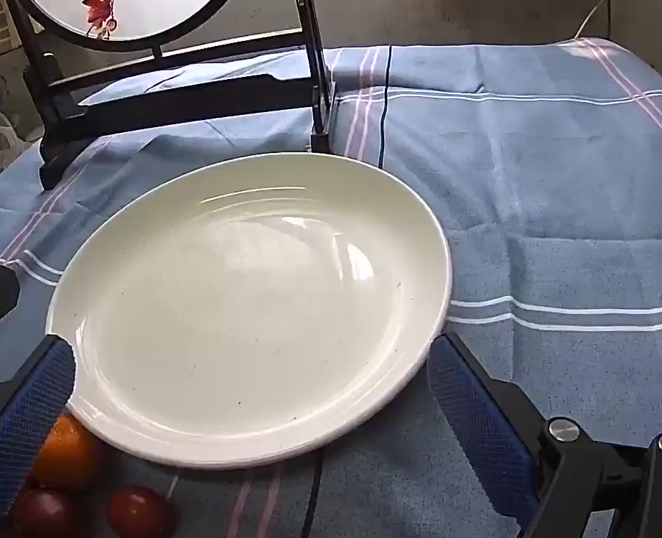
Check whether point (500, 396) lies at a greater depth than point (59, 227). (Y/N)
N.
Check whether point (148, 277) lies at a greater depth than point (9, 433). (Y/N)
Y.
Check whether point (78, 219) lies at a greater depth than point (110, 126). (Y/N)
N.
